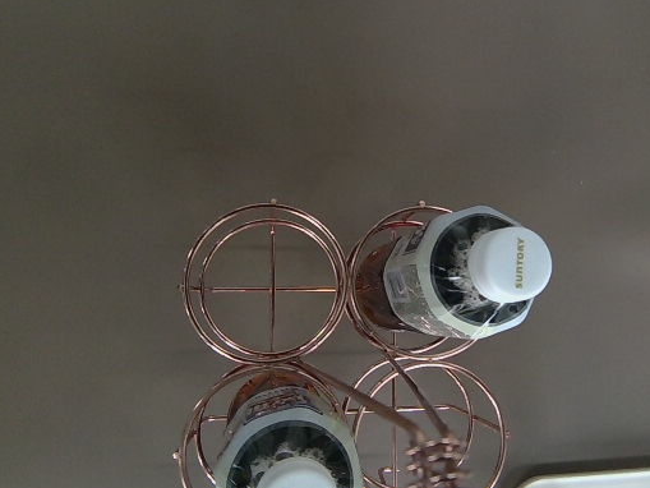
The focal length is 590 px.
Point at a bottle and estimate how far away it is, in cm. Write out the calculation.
Pixel: (462, 276)
Edge pixels: (433, 219), (475, 337)
Apparent size = √((475 − 433)² + (337 − 219)²) = 125 px
True size ≈ 6.3 cm
Depth = focal length × true size ÷ apparent size = 590 × 6.3 ÷ 125 = 29.7 cm
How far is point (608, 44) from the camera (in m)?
0.54
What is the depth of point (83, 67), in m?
0.45
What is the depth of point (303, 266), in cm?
48.8
